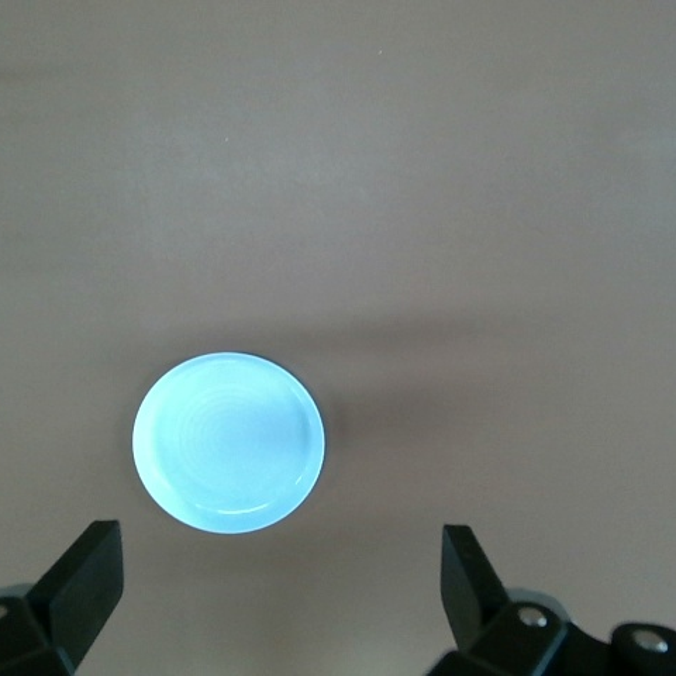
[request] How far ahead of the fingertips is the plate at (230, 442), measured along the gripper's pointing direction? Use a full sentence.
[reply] The forward offset of the plate at (230, 442) from the gripper's fingertips along the gripper's pointing direction is 37.2 cm.
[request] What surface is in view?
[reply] A plain, greyish-brown surface
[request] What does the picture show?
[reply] A round, light blue plate lies on a plain greyish-brown surface, with two black gripper fingers at the bottom of the view.
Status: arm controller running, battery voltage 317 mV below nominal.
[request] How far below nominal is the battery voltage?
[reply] The battery voltage is 317 mV below nominal.
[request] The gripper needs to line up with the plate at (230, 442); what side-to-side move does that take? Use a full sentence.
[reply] Seen from the wrist camera, the plate at (230, 442) is offset from the fingertips by 7.8 cm to the left.
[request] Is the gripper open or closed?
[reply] The gripper is open.
